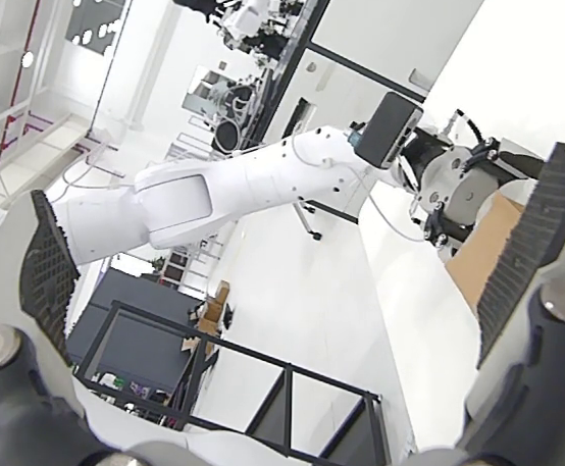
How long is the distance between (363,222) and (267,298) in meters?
3.350

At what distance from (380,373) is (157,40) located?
17.209 feet

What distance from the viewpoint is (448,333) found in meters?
0.539

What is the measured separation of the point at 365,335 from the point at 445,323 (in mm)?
1852

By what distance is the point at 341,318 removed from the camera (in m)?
2.712

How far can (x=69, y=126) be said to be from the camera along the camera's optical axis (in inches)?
244.75

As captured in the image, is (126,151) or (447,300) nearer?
(447,300)

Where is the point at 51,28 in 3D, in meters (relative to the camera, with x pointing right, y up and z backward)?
(-2.790, 2.431, -5.695)

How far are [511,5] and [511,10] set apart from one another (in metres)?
0.013

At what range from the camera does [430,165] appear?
1.604 feet

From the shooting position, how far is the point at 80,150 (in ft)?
20.446

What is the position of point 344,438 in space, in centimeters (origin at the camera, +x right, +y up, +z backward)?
(24.0, -82.0, -207.1)

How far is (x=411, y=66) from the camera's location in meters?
1.039

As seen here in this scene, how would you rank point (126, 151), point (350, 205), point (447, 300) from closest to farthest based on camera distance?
point (447, 300) → point (350, 205) → point (126, 151)

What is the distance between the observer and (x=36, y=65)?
19.095ft

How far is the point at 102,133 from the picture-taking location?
6288mm

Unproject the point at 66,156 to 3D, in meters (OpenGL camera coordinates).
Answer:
(-2.712, 0.958, -6.194)

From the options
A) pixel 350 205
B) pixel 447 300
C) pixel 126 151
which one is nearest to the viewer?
pixel 447 300

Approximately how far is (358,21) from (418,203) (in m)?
0.629

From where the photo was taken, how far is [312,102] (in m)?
1.086

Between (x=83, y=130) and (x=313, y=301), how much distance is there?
440.3cm
